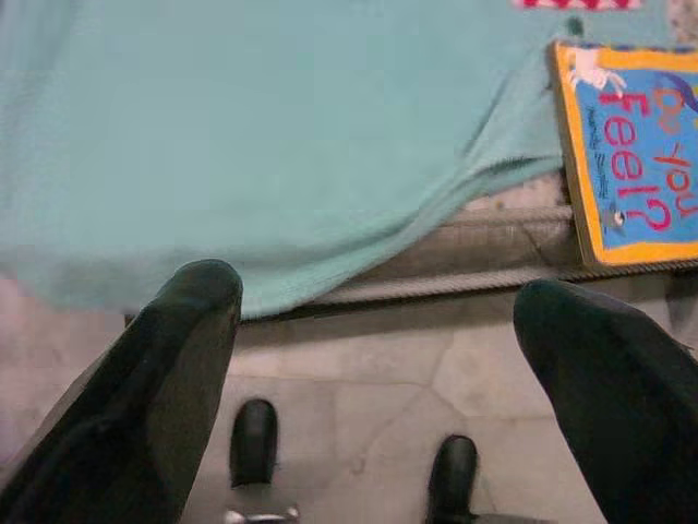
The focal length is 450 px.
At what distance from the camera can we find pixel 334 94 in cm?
31.9

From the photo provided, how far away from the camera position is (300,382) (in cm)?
70.9

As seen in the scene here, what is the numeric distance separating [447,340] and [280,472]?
13.25 inches

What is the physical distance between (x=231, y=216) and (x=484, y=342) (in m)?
0.551

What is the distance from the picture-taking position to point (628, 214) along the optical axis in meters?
0.306

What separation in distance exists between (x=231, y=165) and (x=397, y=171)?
0.113 meters

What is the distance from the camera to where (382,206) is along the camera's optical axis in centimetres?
30.1

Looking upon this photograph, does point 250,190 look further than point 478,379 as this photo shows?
No

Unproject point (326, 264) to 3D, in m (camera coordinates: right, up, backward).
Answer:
(-0.020, 0.000, -0.301)

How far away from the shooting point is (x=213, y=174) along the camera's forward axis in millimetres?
300

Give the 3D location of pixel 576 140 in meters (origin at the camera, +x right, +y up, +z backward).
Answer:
(0.153, 0.086, -0.308)

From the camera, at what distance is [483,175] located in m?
0.305

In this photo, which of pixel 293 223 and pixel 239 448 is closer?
pixel 293 223

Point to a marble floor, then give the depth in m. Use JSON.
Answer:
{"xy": [360, 394], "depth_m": 0.707}

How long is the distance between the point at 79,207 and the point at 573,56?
0.364 m

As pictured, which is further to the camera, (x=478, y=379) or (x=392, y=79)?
(x=478, y=379)

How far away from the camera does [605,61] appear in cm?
32.3

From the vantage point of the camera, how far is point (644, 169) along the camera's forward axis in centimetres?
31.1
